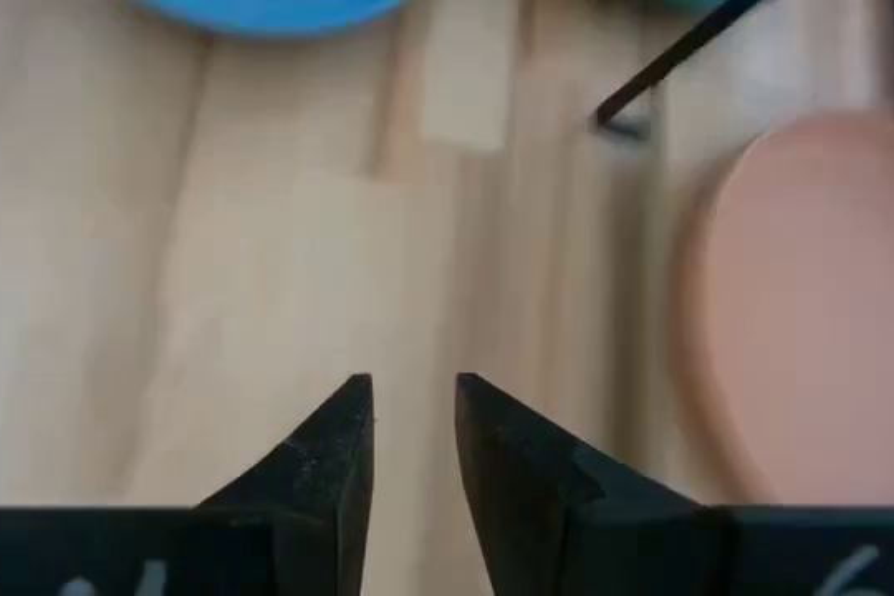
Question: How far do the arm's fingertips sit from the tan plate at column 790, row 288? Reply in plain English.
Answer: Close to 17.6 centimetres.

